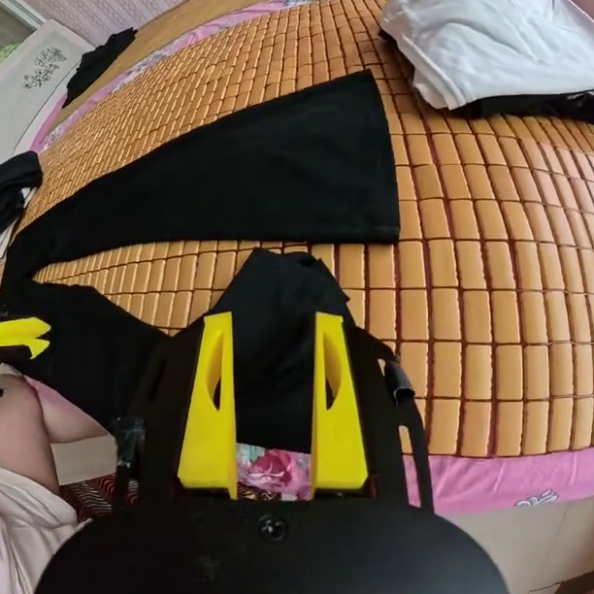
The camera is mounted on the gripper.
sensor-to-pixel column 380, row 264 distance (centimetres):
19
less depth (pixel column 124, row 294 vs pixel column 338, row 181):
pixel column 338, row 181
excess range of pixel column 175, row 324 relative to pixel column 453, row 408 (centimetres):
9
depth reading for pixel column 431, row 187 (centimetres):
19
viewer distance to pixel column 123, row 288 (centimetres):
27
